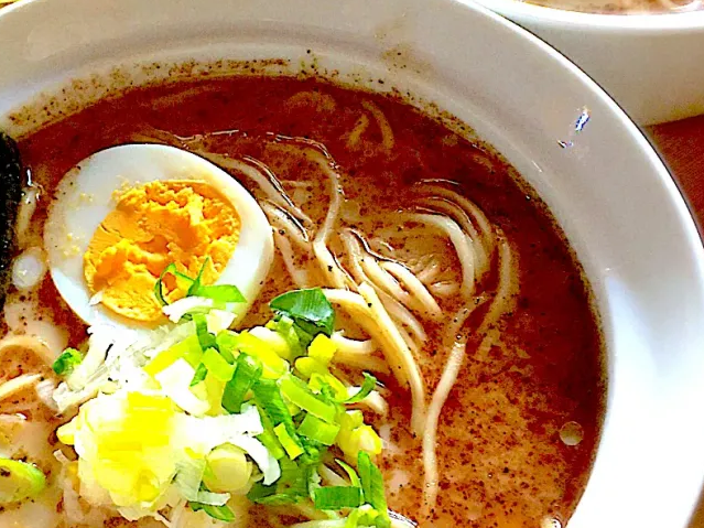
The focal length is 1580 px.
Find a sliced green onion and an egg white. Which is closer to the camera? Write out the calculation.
Sliced green onion: at (4, 480), depth ≈ 31.7 cm
Egg white: at (101, 200), depth ≈ 35.0 cm
Compare the depths: 31.7 < 35.0
Answer: sliced green onion
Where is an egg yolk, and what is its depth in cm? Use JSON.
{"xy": [159, 245], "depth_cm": 34.5}
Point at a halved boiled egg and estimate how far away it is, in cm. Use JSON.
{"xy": [150, 233], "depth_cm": 34.5}
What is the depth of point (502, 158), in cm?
34.3
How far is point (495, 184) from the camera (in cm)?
34.5
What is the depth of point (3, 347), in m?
0.34
